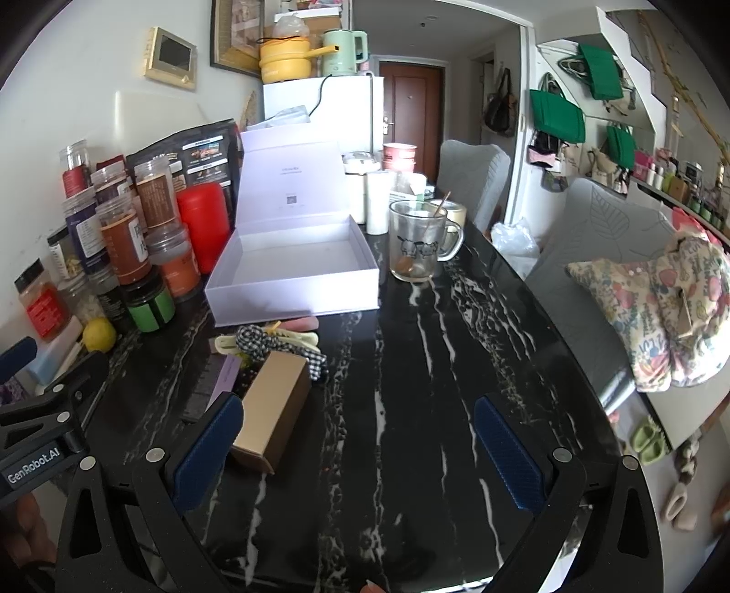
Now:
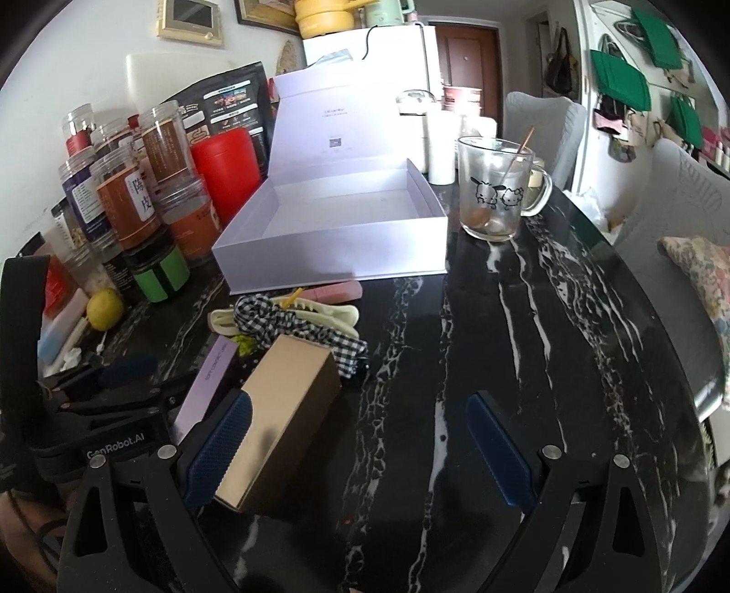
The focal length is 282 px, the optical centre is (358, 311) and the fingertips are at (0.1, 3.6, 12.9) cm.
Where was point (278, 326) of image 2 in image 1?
[268, 346]
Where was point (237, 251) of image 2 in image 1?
[224, 293]
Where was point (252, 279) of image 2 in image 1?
[234, 315]
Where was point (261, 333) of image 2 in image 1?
[257, 350]
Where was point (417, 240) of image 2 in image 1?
[356, 285]
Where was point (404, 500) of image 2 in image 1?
[361, 452]
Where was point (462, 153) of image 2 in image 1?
[392, 217]
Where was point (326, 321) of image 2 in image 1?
[298, 342]
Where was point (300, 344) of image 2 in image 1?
[287, 356]
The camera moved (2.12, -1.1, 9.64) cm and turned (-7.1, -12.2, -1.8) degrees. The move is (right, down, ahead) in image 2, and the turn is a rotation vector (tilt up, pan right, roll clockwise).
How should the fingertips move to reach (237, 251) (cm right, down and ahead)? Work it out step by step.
In image 1: (224, 293)
Lens distortion: small
Without the rotation = (224, 293) rotated by (7.1, 12.2, 1.8) degrees = (291, 257)
Parallax in x = 291 − 237 = 54 px
Pixels from centre = 291 − 358 = -67 px
Depth = (focal length × move right − pixels from centre × move ahead) / parallax = (282 × 2.12 − (-67) × 9.64) / 54 = (597.84 − (-645.88)) / 54 = 1243.72 / 54 = 23.0 cm
Right of the camera ≈ -10.7 cm
Down from the camera ≈ -5.4 cm
Offset = (right, down, depth) − fingertips = (-10.7, -5.4, 23.0) − (0.1, 3.6, 12.9) = (-10.8, -9.0, 10.1) cm
Between the fingers? no
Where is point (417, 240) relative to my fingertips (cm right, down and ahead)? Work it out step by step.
In image 1: (356, 285)
Lens distortion: too large to triangulate
Estimated depth ≈ 23.3 cm
Right of the camera ≈ 5.1 cm
Down from the camera ≈ -6.1 cm
Offset = (right, down, depth) − fingertips = (5.1, -6.1, 23.3) − (0.1, 3.6, 12.9) = (5.0, -9.7, 10.4) cm
Between the fingers? no
